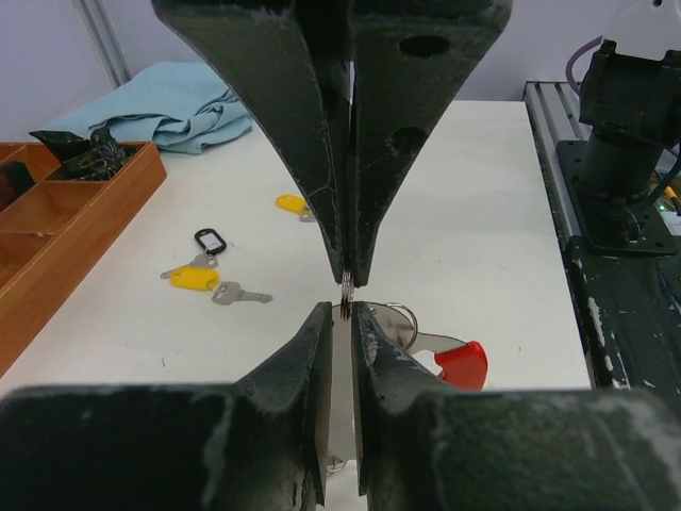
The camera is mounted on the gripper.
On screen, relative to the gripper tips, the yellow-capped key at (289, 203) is higher.
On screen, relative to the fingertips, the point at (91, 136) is higher.
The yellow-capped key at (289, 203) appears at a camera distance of 45.3 cm.
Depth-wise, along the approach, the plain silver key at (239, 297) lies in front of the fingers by 12.0 cm.
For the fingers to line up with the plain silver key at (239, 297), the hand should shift 8.9 cm left.
